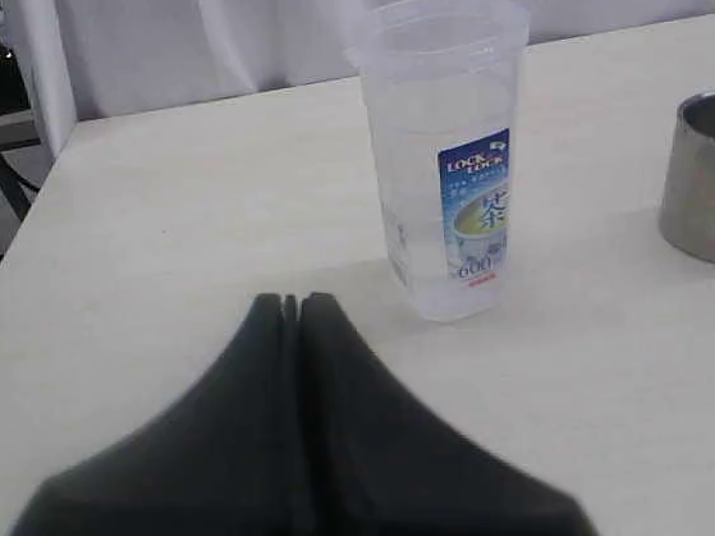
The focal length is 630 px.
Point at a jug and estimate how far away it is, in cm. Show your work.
Location: (448, 152)
Edges: (373, 148), (510, 162)
Size in the image = √((510 - 373)² + (162 - 148)²) = 138 px
Actual size ≈ 6.8 cm
Distance = focal length · actual size / size in the image = 630 · 6.8 / 138 = 31.0 cm
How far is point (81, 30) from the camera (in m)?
0.62
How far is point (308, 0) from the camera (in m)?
0.62
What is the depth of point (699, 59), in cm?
58.3
